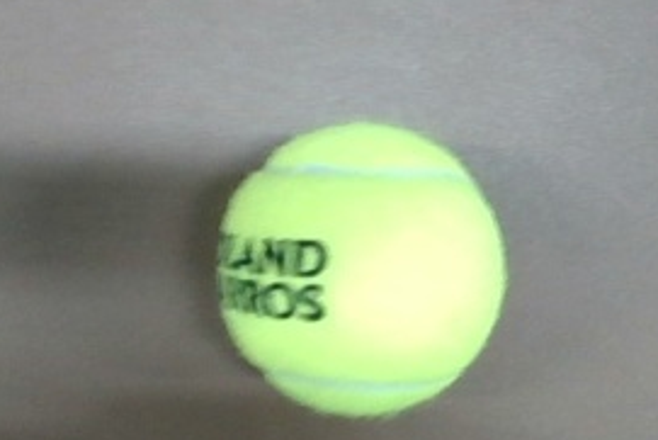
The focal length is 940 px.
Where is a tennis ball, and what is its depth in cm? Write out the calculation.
Position in the image: (360, 249)
Endpoints: (360, 122), (360, 414)
Size in pixels = 414 - 122 = 292 px
True size ~ 6.5 cm
Depth = focal length * true size / size in pixels = 940 * 6.5 / 292 = 20.9 cm
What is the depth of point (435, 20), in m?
0.25
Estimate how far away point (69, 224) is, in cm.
24.9
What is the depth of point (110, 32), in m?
0.25
